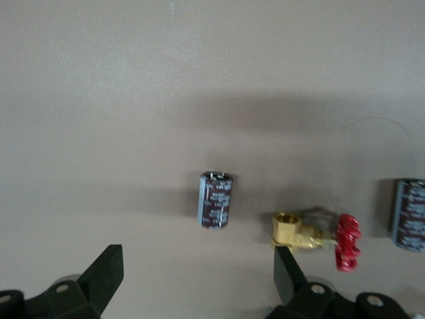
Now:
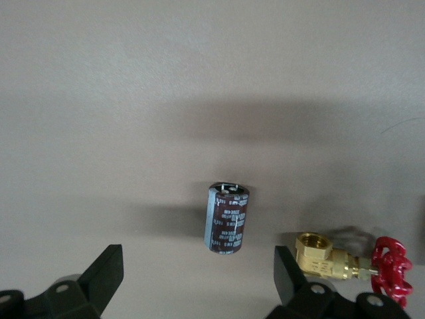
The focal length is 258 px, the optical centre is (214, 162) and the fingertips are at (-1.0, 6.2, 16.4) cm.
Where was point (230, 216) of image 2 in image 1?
[217, 198]
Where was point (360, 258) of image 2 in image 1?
[323, 232]
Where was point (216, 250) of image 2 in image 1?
[206, 225]
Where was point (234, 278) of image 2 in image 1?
[223, 250]
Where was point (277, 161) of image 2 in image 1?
[256, 152]
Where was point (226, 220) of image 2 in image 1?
[214, 201]
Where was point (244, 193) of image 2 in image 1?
[228, 179]
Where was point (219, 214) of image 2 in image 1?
[209, 197]
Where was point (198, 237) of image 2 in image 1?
[192, 216]
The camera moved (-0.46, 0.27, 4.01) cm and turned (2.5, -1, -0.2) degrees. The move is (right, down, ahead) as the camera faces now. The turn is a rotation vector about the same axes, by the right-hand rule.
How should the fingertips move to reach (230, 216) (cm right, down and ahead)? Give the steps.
Same point in image 1: (217, 198)
Lens distortion: small
With the camera's turn undone = (217, 198) rotated by (-2.5, 1, 0.2) degrees = (221, 210)
Disparity in x = 221 − 230 = -9 px, too small to triangulate
Depth ≈ 18.2 cm
Right of the camera = (x − centre x) × depth / focal length = (230 − 214) × 18.2 / 258 = 1.1 cm
Down from the camera = (y − centre y) × depth / focal length = (216 − 162) × 18.2 / 258 = 3.8 cm
From the fingertips = (right, down, depth) − fingertips = (1.1, 3.8, 18.2) − (-1.0, 6.2, 16.4) = (2.1, -2.4, 1.8) cm
Is that point where the fingertips would close? no
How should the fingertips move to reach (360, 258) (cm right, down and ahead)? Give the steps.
Same point in image 1: (323, 232)
Lens distortion: small
With the camera's turn undone = (323, 232) rotated by (-2.5, 1, 0.2) degrees = (330, 245)
Disparity in x = 330 − 360 = -30 px
Pixels from centre = 330 − 214 = 116 px
Depth = (focal length × move right − pixels from centre × move ahead) / disparity = (258 × (-0.46) − 116 × 4.01) / (-30) = (-118.68 − 465.16) / (-30) = -583.84 / (-30) = 19.5 cm
Right of the camera ≈ 11.1 cm
Down from the camera ≈ 7.4 cm
From the fingertips = (right, down, depth) − fingertips = (11.1, 7.4, 19.5) − (-1.0, 6.2, 16.4) = (12.1, 1.2, 3.1) cm
Is that point where the fingertips would close? no
